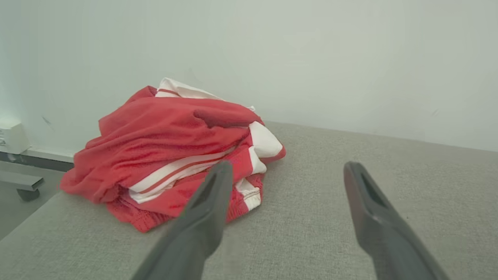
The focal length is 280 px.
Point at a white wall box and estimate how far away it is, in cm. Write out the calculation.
Location: (6, 136)
Opposite edges: (0, 118), (16, 153)
Size in the image = √((16 - 0)² + (153 - 118)²) = 38 px
Real size ≈ 11.1 cm
Distance = focal length · real size / size in the image = 280 · 11.1 / 38 = 81.8 cm
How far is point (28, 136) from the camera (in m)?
0.815
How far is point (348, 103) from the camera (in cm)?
65.1
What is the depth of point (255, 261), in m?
0.251
